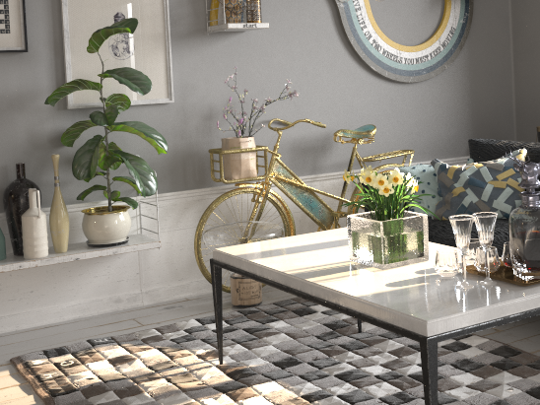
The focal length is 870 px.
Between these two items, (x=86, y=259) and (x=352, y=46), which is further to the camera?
(x=352, y=46)

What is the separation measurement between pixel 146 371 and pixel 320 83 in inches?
88.8

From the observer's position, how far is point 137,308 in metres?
4.87

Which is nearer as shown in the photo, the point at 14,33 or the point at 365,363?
the point at 365,363

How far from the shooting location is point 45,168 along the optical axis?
4.62 metres

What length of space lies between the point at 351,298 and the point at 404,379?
79cm

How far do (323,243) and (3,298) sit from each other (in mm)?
1841

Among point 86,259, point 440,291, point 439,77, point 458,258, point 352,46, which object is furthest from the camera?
point 439,77

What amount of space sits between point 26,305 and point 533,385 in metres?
2.62

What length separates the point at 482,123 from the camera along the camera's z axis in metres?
5.98

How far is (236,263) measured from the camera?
3504 millimetres

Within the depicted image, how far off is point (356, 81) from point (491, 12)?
1250 millimetres

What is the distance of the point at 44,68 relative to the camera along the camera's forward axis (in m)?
4.56

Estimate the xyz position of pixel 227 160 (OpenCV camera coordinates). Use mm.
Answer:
(-235, -236, 4876)

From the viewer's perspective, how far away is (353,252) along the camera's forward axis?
10.6 feet

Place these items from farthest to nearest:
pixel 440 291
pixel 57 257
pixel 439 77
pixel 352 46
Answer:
pixel 439 77
pixel 352 46
pixel 57 257
pixel 440 291

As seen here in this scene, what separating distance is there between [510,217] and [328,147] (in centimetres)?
265

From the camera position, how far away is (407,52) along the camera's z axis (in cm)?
558

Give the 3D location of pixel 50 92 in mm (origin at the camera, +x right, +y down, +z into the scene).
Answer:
(-1124, -573, 4592)

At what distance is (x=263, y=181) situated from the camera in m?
5.01

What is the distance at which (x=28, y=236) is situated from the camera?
434 cm

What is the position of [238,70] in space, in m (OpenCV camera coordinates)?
(-0.18, -0.77, 5.07)

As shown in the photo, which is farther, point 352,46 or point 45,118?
point 352,46
